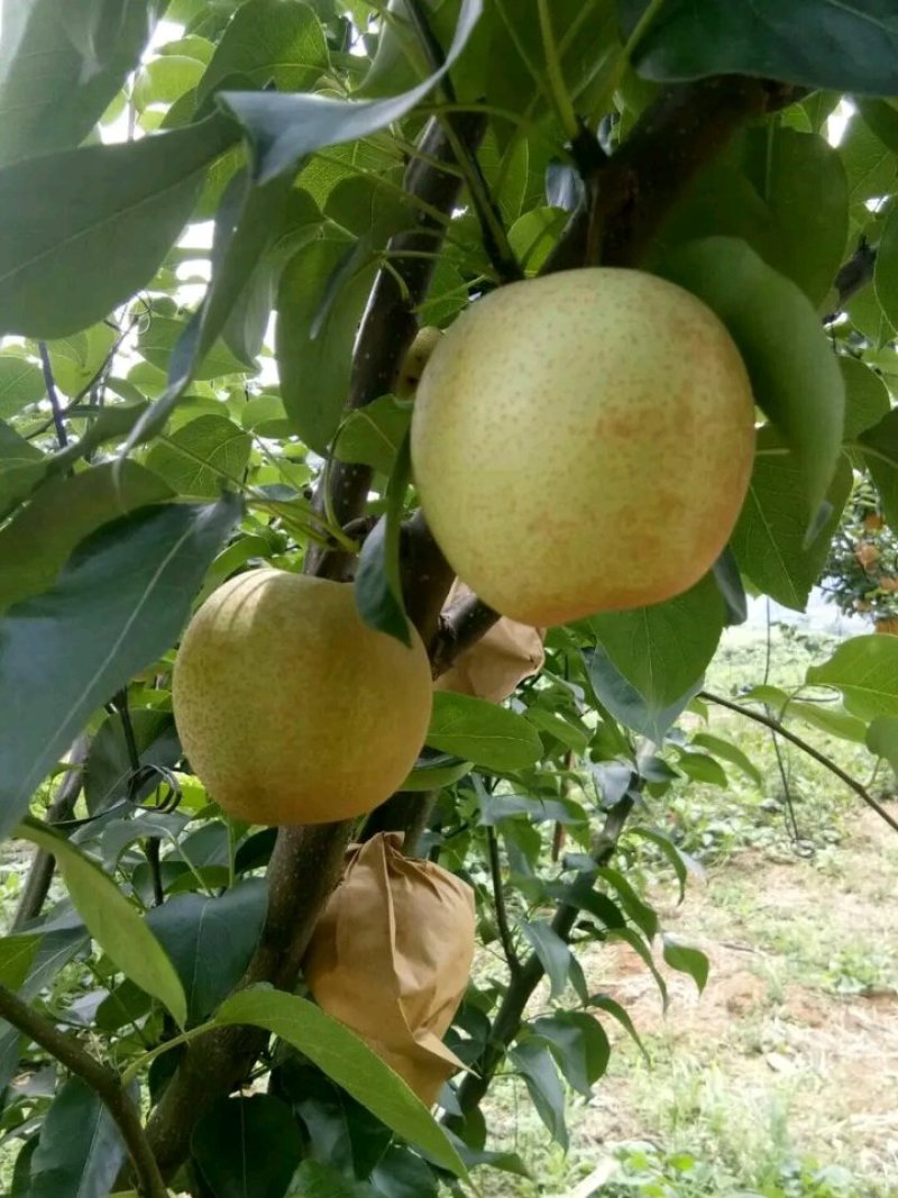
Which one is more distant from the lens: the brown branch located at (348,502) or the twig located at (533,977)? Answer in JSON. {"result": "twig"}
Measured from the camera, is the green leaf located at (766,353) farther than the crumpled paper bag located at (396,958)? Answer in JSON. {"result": false}
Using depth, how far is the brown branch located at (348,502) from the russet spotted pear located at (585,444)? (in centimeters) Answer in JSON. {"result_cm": 19.9}
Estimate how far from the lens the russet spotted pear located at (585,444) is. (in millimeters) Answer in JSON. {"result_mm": 412}
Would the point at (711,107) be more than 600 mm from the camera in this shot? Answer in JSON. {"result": false}
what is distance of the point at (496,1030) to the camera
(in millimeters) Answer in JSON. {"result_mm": 980}
